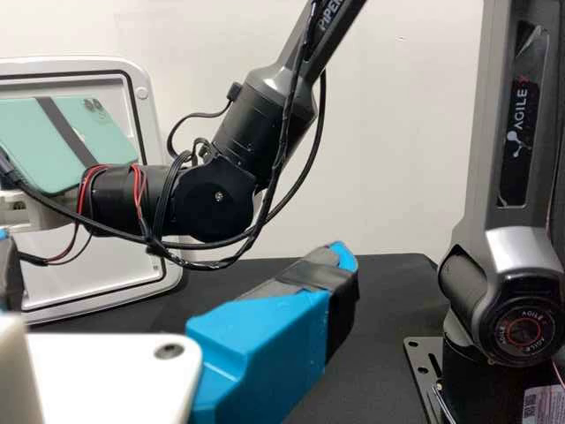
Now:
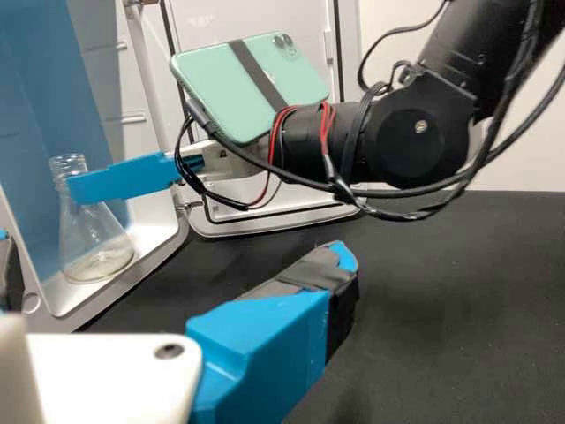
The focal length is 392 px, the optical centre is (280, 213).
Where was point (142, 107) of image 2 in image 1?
out of view
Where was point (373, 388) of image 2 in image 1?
out of view
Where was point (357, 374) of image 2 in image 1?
out of view
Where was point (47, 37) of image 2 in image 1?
out of view
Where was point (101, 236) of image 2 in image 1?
out of view
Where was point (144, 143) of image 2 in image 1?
out of view
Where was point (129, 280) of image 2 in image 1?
out of view
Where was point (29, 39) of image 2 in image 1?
out of view
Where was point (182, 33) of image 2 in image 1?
out of view
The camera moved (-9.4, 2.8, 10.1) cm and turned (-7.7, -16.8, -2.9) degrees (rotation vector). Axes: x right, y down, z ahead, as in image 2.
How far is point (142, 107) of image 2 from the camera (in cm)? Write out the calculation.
Match in image 1: out of view, so can't triangulate
Depth by eye: about 50.3 cm
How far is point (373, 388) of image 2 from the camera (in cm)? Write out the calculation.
Match in image 1: out of view, so can't triangulate
Depth by eye: about 29.6 cm
